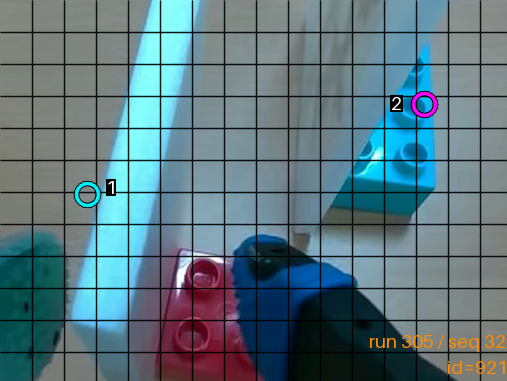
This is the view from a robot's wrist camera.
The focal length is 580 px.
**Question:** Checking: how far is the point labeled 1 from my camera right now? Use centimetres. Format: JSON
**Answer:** {"value_cm": 19.3}

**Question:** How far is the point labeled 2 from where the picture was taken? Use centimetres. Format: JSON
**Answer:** {"value_cm": 18.3}

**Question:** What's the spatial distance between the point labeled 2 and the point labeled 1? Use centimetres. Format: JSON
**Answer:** {"value_cm": 11.2}

